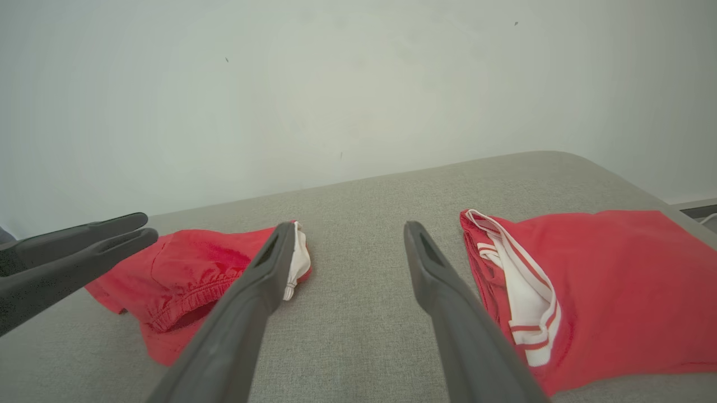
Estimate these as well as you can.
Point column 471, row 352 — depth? 6.4cm
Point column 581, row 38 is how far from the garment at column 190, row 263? 74.2cm
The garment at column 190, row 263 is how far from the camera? 26.9cm
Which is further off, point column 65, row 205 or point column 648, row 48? point column 65, row 205
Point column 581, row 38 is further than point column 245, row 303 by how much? 43.2cm
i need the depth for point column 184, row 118 59.7cm
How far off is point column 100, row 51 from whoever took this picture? 53.5cm
